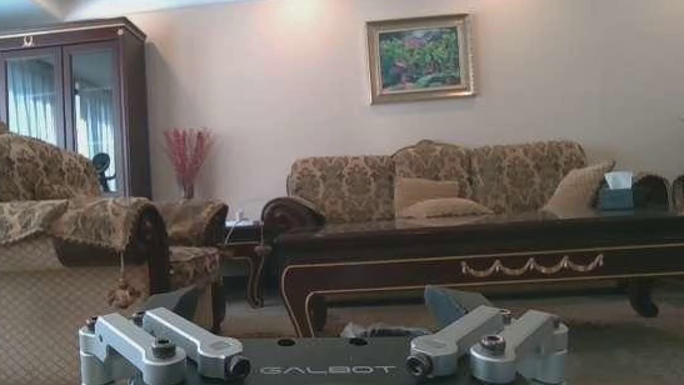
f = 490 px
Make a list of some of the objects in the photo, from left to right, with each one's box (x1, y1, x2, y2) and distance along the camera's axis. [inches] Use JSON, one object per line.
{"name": "wooden side table", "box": [224, 221, 264, 308], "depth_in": 120.6}
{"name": "patterned sofa", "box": [263, 140, 669, 234], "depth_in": 132.9}
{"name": "gold framed painting", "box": [366, 14, 475, 104], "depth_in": 151.4}
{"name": "beige throw pillow", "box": [394, 178, 459, 218], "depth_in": 133.8}
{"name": "beige throw pillow", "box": [401, 198, 493, 219], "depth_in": 114.6}
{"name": "beige throw pillow", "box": [543, 161, 615, 215], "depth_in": 117.1}
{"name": "blue tissue box", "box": [596, 188, 635, 211], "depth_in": 77.7}

